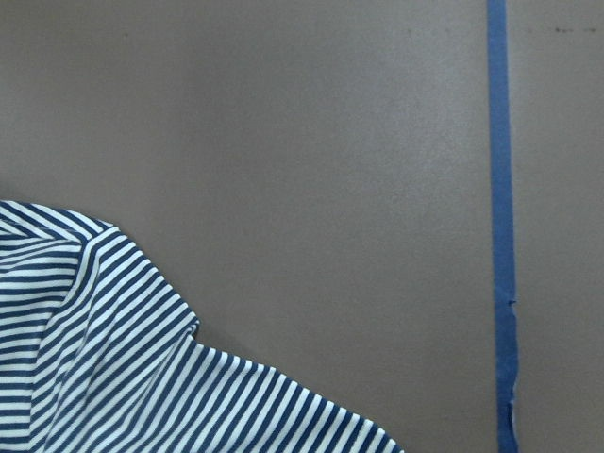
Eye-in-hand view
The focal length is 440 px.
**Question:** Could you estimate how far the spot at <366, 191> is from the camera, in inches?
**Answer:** 9.0

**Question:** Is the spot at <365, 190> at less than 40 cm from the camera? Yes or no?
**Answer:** yes

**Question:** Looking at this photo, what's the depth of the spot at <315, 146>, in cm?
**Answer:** 23.7

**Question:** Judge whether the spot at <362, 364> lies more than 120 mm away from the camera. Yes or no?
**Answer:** yes

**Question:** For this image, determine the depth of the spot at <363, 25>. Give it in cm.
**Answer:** 25.2

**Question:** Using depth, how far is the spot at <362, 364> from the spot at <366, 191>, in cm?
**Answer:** 8.7

